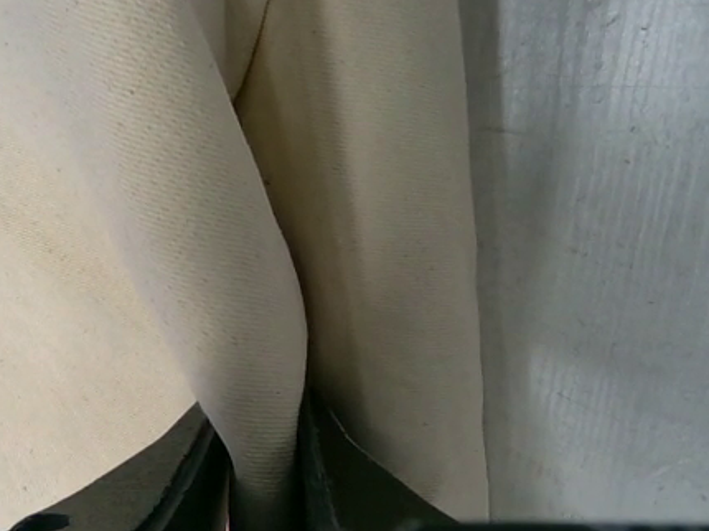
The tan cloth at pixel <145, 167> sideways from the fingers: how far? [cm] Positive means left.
1.8
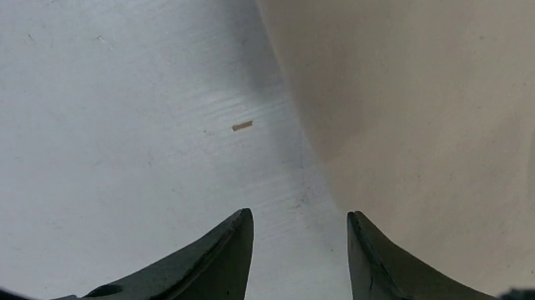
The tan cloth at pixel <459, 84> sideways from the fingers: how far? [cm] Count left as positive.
-7.3
